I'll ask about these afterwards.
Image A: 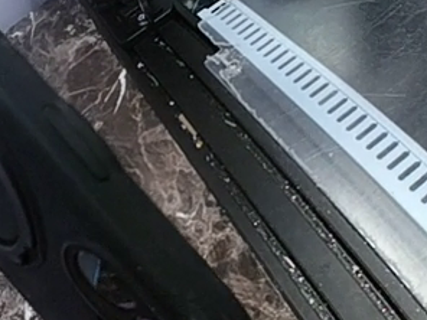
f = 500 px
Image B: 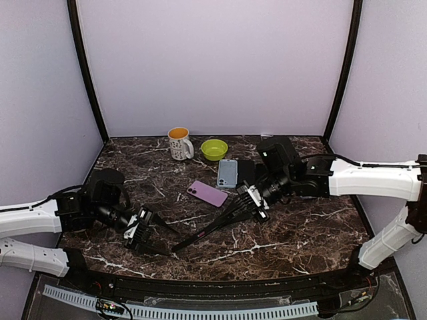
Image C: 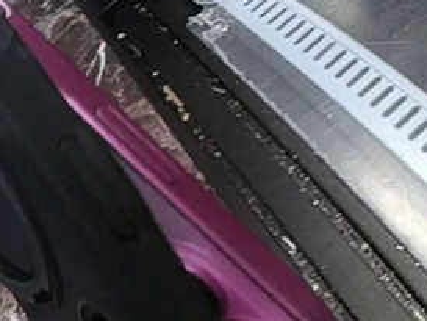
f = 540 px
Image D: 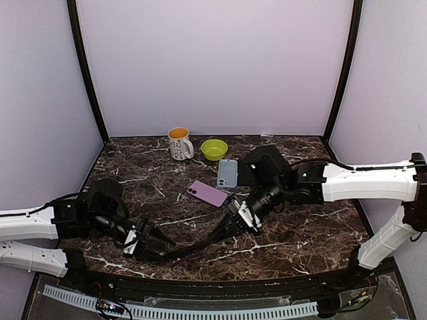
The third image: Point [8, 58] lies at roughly 0.082 m from the camera.
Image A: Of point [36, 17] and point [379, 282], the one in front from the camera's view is point [379, 282].
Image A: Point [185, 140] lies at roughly 0.391 m from the camera.
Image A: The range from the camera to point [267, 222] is 0.322 m.
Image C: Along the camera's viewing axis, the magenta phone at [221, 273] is 0.091 m out.
